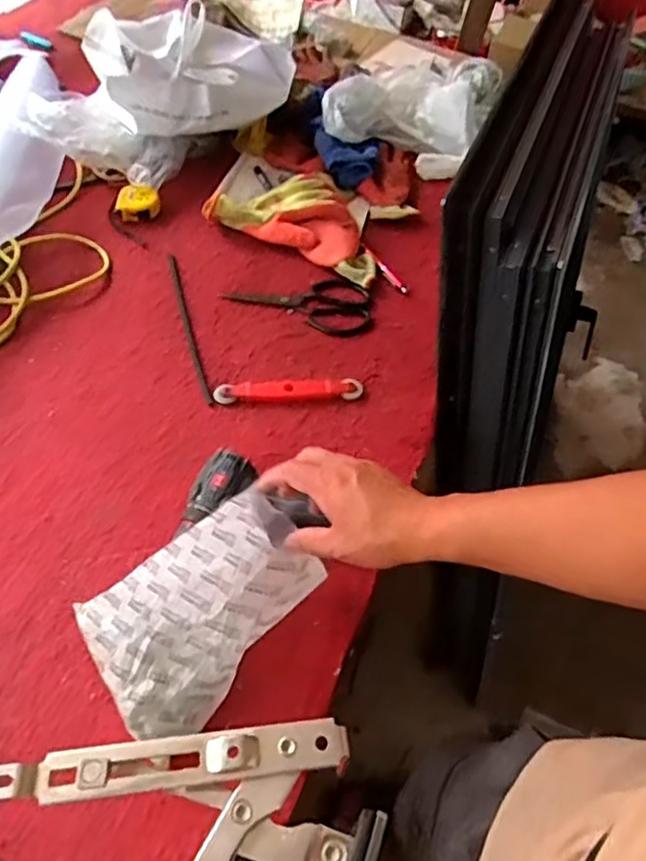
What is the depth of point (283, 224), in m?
1.00
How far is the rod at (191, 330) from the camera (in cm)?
90.2
